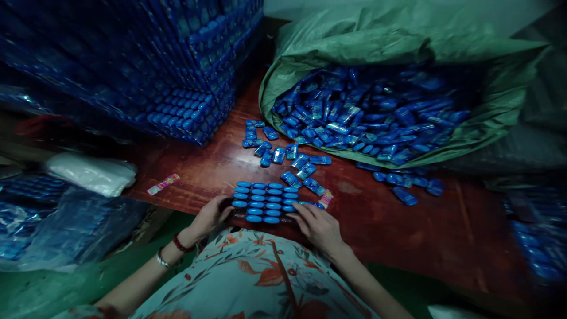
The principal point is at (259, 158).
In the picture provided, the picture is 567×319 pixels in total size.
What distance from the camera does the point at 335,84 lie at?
41.0cm

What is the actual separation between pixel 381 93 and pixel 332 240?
1.748 ft

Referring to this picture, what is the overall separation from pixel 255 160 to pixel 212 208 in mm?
227

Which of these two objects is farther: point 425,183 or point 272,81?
point 425,183

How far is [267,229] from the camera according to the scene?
1.195 feet

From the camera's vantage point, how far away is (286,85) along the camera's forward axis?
36.4cm

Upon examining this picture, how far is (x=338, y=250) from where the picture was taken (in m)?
0.26

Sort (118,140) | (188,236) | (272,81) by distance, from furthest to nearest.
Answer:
(118,140)
(272,81)
(188,236)

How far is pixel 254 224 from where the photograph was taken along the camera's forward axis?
0.37 m

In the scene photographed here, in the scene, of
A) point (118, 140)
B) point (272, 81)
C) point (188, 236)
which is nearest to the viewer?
point (188, 236)

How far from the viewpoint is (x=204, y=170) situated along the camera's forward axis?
43.3 centimetres

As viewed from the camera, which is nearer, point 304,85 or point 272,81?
point 272,81

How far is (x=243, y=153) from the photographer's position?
0.47 meters

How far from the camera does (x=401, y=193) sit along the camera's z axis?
0.41m

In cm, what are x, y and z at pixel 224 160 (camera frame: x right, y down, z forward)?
(-11.4, 0.7, 45.1)

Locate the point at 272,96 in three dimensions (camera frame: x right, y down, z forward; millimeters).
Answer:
(34, -234, 396)

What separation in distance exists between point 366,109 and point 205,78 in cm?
47.2

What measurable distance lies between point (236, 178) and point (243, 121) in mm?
282

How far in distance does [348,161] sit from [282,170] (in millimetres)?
223

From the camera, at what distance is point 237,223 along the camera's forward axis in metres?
0.38

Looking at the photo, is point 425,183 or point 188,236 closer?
point 188,236

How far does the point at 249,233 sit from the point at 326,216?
0.18 metres

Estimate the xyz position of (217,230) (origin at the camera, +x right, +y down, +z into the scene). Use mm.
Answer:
(-117, 266, 386)
